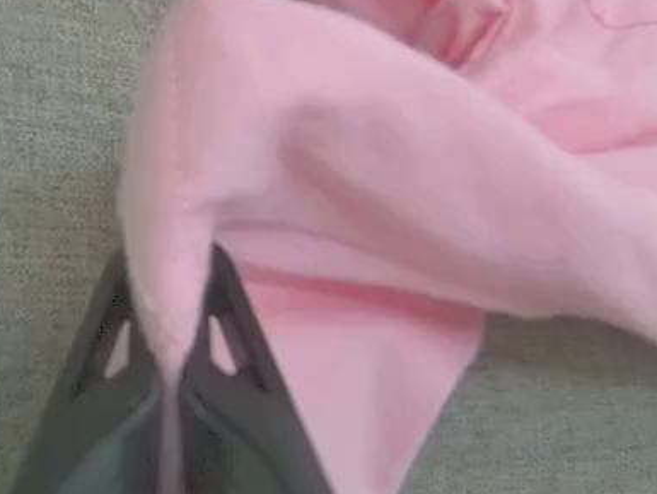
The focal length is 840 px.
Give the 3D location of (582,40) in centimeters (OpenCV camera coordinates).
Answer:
(5.4, -4.6, 19.7)

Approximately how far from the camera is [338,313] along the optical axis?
0.15 meters

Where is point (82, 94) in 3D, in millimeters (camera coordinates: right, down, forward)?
(-44, -28, 145)

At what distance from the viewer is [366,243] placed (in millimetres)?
138

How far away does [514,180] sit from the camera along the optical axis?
0.440ft

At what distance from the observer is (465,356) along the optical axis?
0.563 ft

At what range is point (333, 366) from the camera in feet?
0.49

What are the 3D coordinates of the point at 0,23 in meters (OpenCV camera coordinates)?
(-0.057, -0.040, 0.139)

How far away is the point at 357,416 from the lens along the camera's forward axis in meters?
0.15

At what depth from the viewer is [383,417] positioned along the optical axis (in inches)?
6.18

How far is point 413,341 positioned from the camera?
0.16m

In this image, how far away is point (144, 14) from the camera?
156mm
